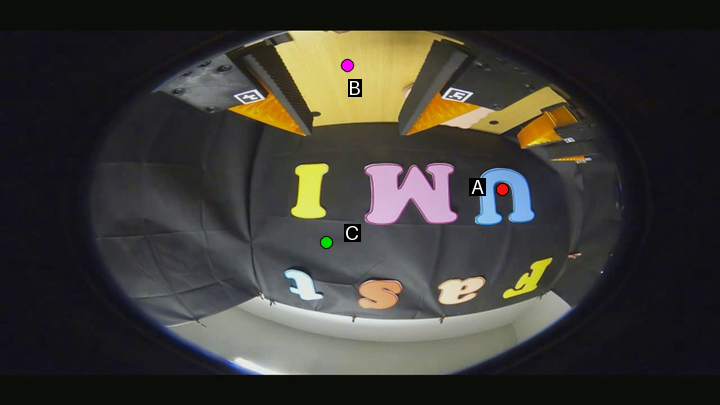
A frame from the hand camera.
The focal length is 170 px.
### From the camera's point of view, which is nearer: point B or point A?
Point B.

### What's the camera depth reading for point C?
68.0 cm.

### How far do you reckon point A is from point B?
82.4 cm.

